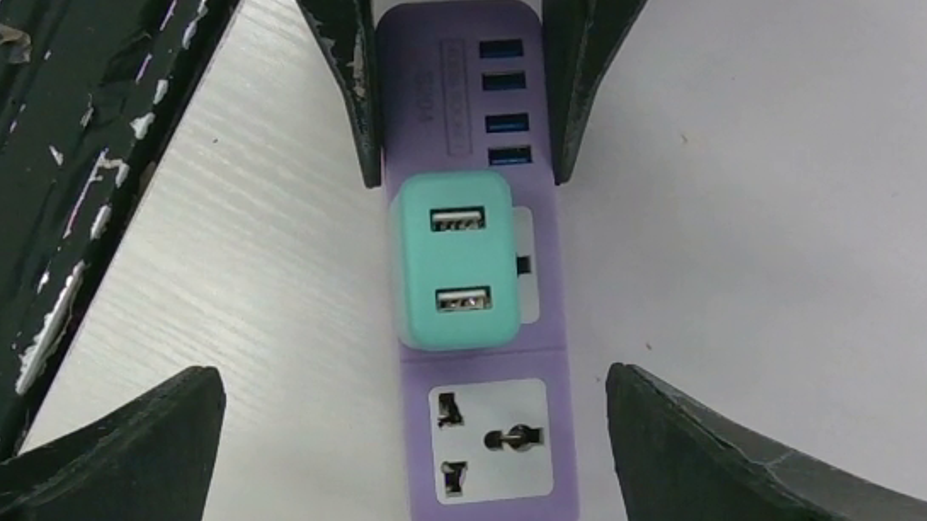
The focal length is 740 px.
- With 6 cm more along my pointing direction, would I still be short of the teal plug? Answer in JSON.
- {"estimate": false}
- what's the side-to-side gap from the fingers to the teal plug
Measure in cm. Answer in JSON. Positive means right.
- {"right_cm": 1.0}
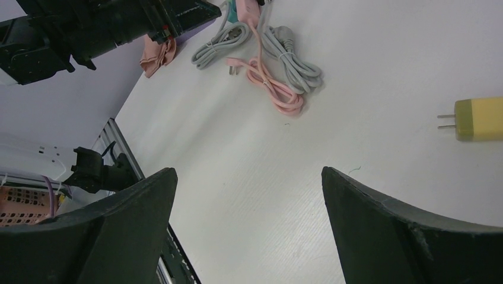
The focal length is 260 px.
- With 5 cm more along my pointing direction, would I still be short of the yellow plug? Answer in JSON.
- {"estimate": true}
- what's the side-to-side gap from the fingers to the yellow plug
Measure in cm. Answer in JSON. Use signs: + is right.
- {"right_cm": 23.3}
